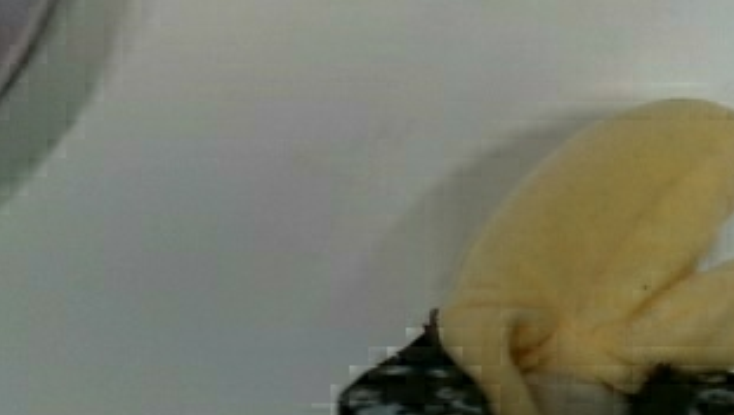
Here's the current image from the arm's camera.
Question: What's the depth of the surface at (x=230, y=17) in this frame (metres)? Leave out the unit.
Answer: 0.188

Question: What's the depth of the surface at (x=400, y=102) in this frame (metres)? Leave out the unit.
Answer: 0.184

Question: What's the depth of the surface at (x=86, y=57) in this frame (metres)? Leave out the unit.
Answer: 0.188

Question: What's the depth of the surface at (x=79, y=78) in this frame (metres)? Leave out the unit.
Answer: 0.188

